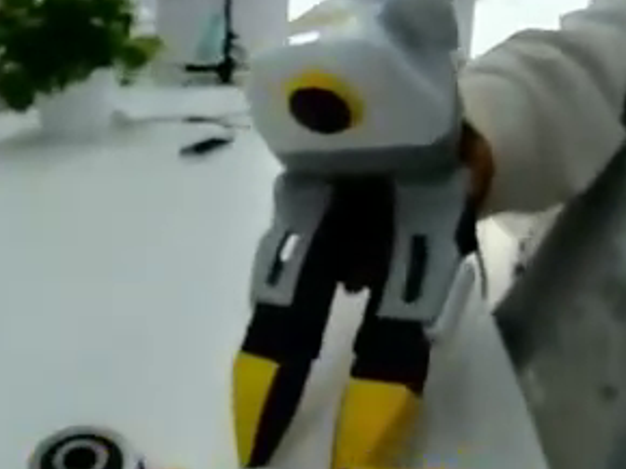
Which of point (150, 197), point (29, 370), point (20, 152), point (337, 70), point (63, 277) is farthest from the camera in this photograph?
point (20, 152)

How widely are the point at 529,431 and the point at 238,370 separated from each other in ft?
0.472

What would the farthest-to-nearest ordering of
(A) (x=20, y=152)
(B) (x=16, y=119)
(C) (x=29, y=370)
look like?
(B) (x=16, y=119), (A) (x=20, y=152), (C) (x=29, y=370)

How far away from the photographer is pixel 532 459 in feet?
0.572

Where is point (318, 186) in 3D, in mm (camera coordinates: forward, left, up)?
(197, -2, 20)

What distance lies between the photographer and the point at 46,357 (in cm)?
20.5

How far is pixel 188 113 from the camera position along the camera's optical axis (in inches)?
40.48

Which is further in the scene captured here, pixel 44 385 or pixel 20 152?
pixel 20 152

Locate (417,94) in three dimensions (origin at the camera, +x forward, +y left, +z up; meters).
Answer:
(0.147, -0.036, 0.047)

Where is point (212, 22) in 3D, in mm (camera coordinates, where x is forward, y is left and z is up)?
(2028, 462, 1035)

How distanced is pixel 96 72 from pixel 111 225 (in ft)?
1.532

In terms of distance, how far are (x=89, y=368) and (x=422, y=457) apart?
16.4 cm

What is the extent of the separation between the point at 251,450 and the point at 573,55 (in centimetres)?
28.7

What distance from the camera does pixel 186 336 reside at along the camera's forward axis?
0.240 metres

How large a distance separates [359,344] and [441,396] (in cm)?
8.5

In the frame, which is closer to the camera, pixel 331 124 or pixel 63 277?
pixel 331 124

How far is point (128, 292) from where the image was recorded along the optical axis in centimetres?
27.6

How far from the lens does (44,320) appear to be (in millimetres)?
234

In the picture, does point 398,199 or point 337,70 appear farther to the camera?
point 398,199

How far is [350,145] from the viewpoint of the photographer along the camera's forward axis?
0.549 ft

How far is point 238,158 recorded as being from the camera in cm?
63.1

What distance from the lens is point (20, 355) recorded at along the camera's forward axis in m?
0.202

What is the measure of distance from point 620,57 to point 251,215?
34.1cm
